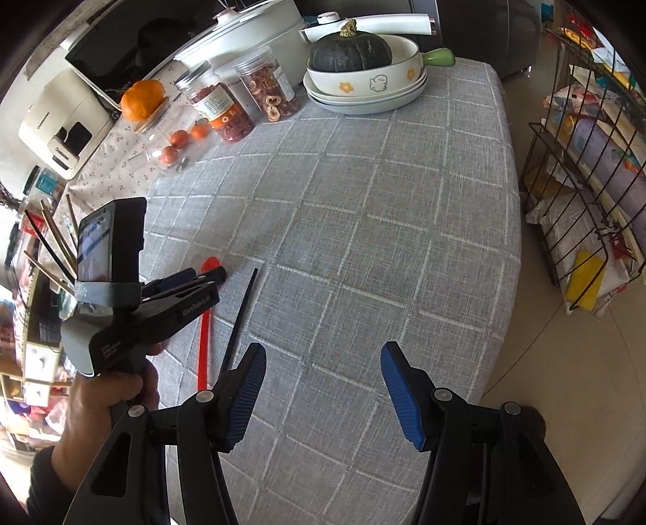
The camera sees the point at (134, 315) at a depth of 128 mm.
The camera sees the point at (227, 137) at a depth of 320 mm.
The camera sees the point at (343, 405) at a depth of 187 mm.
The camera sees the point at (491, 342) at a depth of 164 mm.
The camera sees the point at (122, 355) at a depth of 110 mm.
The camera sees the point at (342, 404) at a depth of 187 mm.
